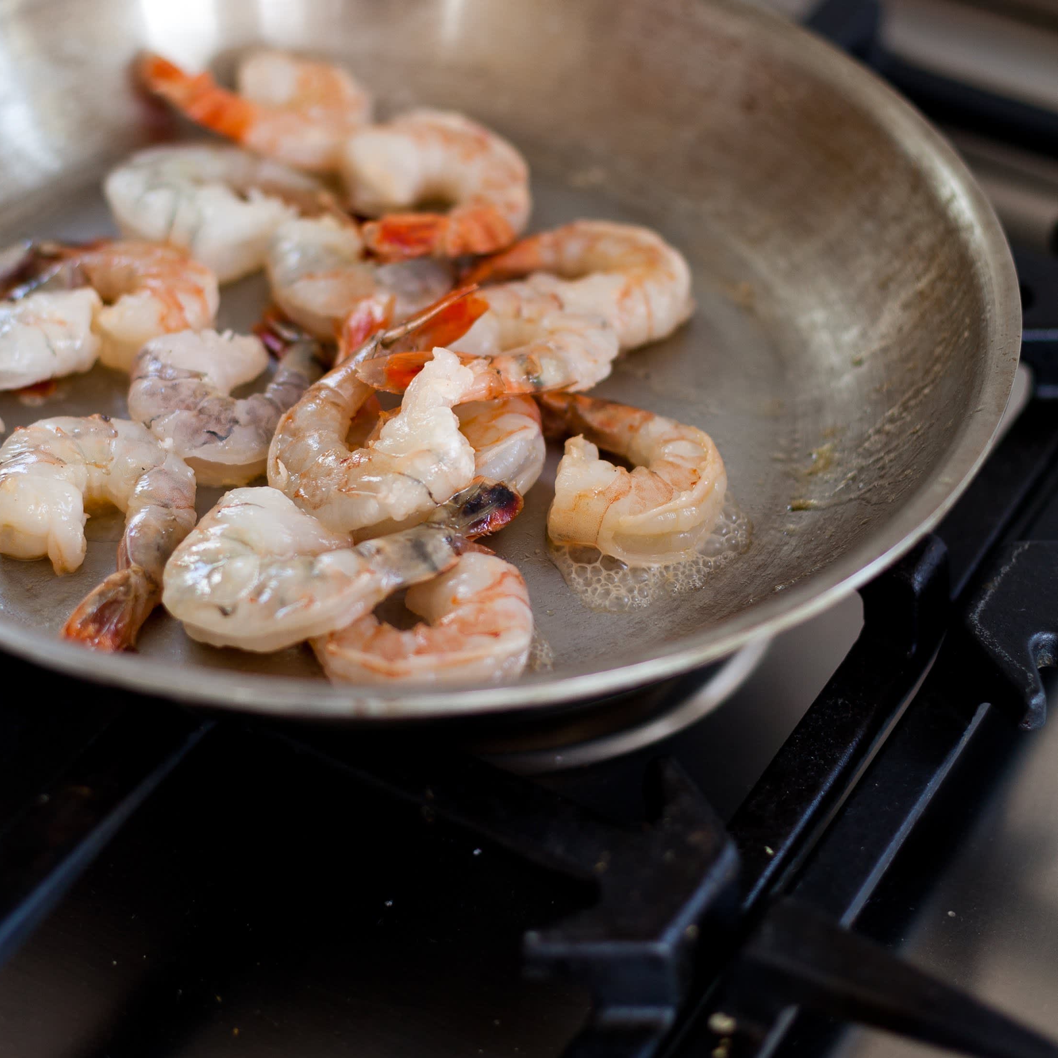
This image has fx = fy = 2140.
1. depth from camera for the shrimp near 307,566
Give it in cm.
44.2
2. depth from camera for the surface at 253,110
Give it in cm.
59.6
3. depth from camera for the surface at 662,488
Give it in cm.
48.9
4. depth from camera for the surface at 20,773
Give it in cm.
46.8
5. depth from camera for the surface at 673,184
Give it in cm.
60.6
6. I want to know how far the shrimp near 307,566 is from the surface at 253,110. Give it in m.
0.191
